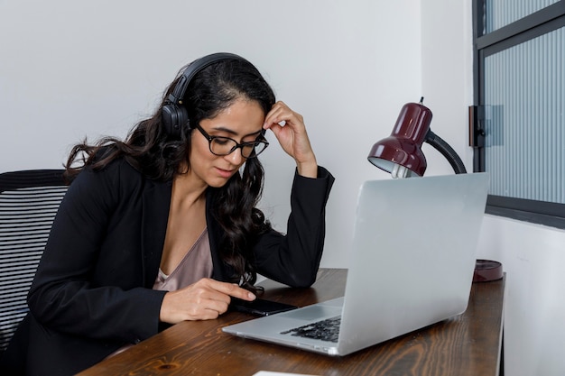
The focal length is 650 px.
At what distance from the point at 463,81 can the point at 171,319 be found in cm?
131

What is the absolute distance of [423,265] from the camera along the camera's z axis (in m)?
0.91

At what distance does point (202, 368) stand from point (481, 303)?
23.1 inches

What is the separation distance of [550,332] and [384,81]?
3.90 ft

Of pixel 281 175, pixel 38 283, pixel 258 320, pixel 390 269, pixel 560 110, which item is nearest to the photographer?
pixel 390 269

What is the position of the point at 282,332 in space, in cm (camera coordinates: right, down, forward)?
(0, 21, 94)

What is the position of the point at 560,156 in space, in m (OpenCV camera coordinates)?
(0.65, -0.07, 1.54)

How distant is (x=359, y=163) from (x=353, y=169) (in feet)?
0.10

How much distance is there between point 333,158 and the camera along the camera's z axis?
2.41 metres

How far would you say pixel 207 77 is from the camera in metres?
1.45

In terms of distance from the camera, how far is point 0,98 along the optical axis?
209 centimetres

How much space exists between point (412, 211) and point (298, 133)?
30.8 inches

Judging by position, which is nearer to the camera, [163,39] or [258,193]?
[258,193]

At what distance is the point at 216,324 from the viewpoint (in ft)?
3.54

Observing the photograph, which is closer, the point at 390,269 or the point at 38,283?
the point at 390,269

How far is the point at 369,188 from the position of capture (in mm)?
769

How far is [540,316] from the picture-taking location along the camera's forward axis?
4.91ft

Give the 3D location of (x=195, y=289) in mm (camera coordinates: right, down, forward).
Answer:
(-153, 179, 1143)

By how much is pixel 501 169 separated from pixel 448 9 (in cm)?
59

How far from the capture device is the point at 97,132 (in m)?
2.22

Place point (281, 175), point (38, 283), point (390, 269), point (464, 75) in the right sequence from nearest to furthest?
point (390, 269)
point (38, 283)
point (464, 75)
point (281, 175)

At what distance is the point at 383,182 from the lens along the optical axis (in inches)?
30.8

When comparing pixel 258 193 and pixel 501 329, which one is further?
pixel 258 193
